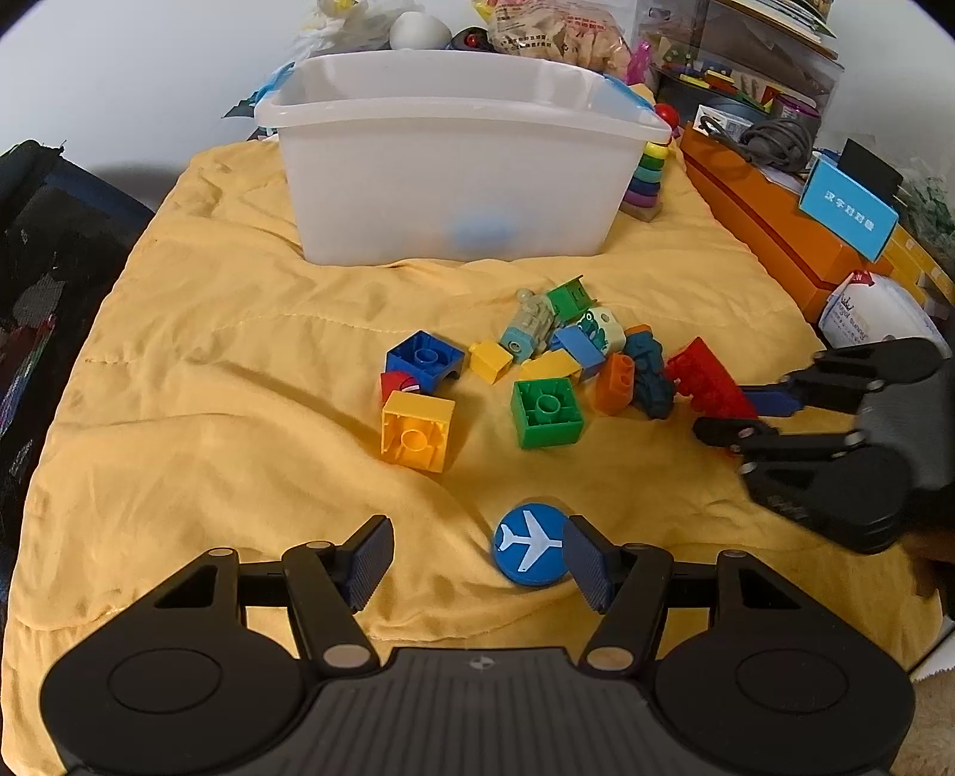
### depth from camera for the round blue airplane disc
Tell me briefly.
Roughly 0.191 meters from the viewpoint.

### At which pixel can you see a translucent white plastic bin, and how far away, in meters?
<453, 162>, 0.243 meters

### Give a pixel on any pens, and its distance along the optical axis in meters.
I don't see the pens anywhere in the frame.

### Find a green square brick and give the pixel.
<545, 413>

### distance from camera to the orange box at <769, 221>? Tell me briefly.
About 0.365 meters from the camera.

